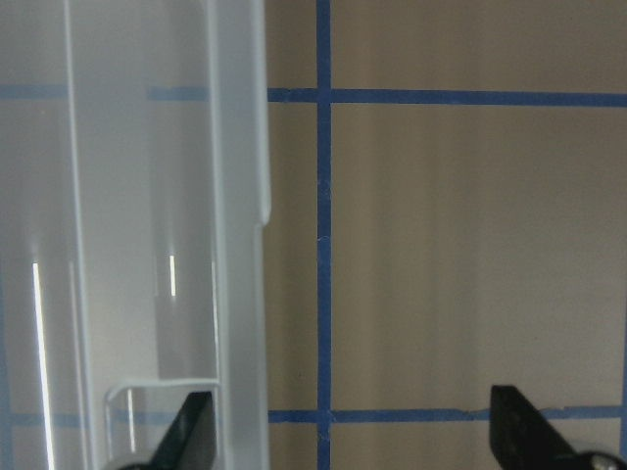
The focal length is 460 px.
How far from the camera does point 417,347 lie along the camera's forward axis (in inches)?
13.70

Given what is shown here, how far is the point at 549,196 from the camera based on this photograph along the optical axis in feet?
1.122

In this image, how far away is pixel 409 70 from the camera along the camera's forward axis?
1.084 ft

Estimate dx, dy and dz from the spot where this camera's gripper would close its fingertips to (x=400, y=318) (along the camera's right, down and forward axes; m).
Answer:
(0.052, 0.006, 0.185)

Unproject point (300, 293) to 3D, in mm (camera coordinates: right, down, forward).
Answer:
(-11, 44, 341)

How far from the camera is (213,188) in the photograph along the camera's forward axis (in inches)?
13.11

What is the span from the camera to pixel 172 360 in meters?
0.343

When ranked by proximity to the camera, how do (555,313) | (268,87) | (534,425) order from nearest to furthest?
(534,425) < (268,87) < (555,313)

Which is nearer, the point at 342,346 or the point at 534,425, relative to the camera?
the point at 534,425

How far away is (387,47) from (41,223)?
0.923 feet

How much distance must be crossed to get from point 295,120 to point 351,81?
0.049m

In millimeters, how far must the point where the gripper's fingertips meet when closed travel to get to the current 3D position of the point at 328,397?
200

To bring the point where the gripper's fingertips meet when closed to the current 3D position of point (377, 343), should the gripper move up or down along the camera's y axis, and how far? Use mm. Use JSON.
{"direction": "down", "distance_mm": 25}

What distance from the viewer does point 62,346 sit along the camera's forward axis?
0.339 metres

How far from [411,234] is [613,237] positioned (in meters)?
0.156

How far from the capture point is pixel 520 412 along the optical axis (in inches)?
4.94

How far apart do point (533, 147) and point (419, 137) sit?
3.37 inches

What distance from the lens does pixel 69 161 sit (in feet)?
1.076

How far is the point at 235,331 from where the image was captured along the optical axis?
0.342m

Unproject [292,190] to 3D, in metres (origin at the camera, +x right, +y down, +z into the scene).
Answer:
(-0.017, -0.033, 0.335)

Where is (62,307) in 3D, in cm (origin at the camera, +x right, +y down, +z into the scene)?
(-18.7, 5.4, 33.6)

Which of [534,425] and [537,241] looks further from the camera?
[537,241]

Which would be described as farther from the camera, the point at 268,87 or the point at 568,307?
the point at 568,307

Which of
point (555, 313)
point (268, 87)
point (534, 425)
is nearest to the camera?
point (534, 425)

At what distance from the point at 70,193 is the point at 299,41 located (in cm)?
19.8

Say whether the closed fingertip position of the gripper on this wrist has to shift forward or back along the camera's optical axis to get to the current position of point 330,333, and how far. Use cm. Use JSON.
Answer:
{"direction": "forward", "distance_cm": 18.5}

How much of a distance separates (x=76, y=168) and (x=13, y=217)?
5.8 cm
